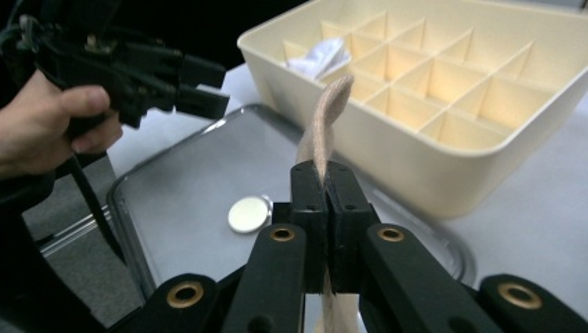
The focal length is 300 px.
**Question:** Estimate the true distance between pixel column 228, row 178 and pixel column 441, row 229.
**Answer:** Around 19.4cm.

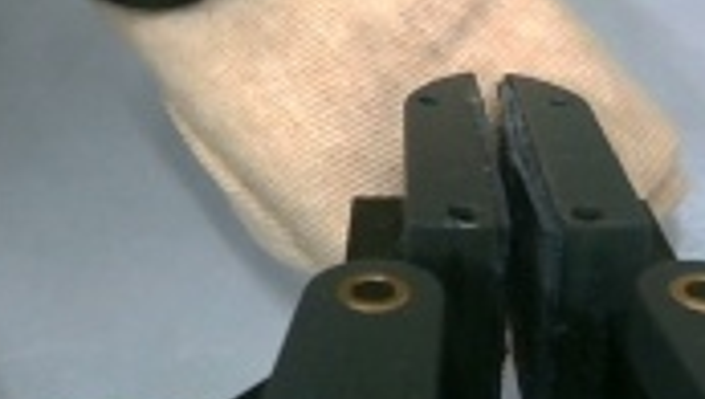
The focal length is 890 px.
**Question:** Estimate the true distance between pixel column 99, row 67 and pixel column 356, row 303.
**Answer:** Around 12.0cm.

